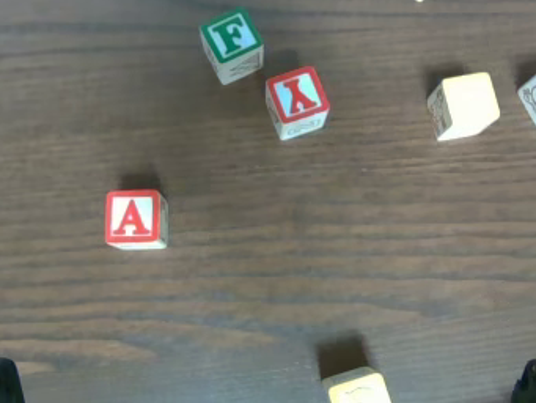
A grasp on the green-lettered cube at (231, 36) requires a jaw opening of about 3.4 centimeters.
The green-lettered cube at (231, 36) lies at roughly 31.1 centimeters from the camera.
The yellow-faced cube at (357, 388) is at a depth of 27.2 centimeters.
